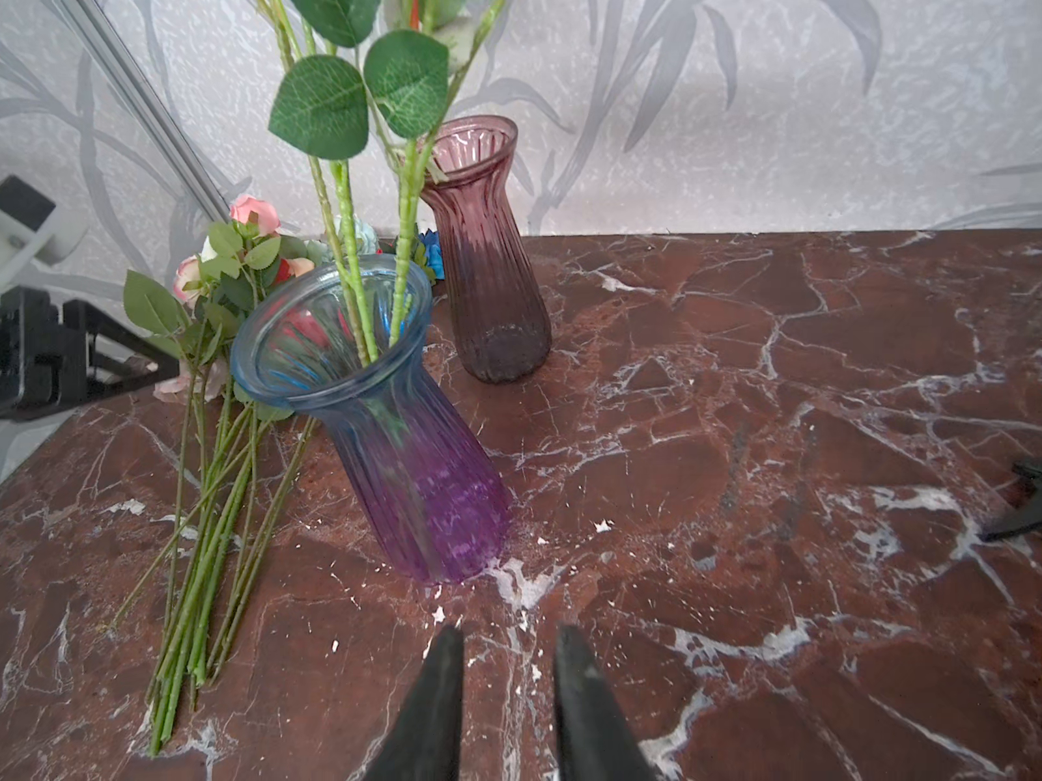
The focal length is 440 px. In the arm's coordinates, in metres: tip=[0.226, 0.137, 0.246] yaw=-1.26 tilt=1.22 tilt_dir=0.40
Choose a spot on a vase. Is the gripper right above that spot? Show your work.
Vase: pixel (394, 446)
Going straight down, the gripper lands at: (583, 760)
Gap right in the image ≈ -0.074 m
Gap up in the image ≈ 0.115 m
Image right, in the arm's axes = (cos(yaw), sin(yaw)) = (cos(-1.26), sin(-1.26)) = (0.306, -0.952)
Image up, in the arm's axes = (-sin(yaw), cos(yaw)) = (0.952, 0.306)
Move = gap right * image right + gap up * image up = -0.074 * (0.306, -0.952) + 0.115 * (0.952, 0.306) = (0.087, 0.106) m
Target = tip + move = (0.226, 0.137) + (0.087, 0.106) = (0.313, 0.243) m
Distance to move = sqrt(0.087^2 + 0.106^2) = 0.137 m
Lined up (within 0.02 m)? 0.137 >= 0.02, so no
